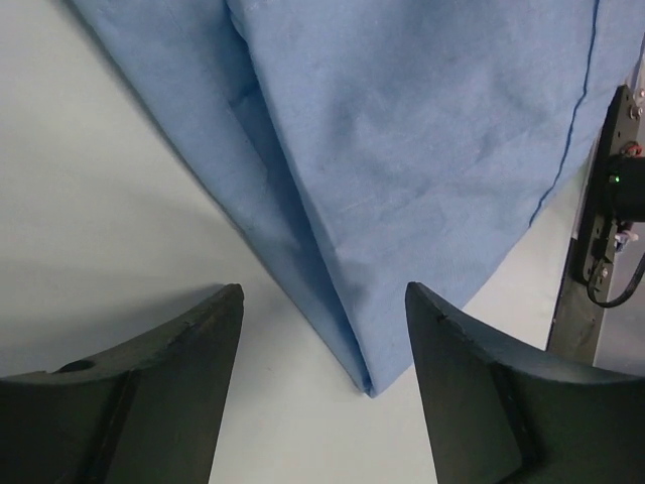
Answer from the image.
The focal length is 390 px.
How far ahead along the tool axis is the blue cloth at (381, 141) from the TCP? -> ~54 mm
left or right of the jaws: the blue cloth -> right
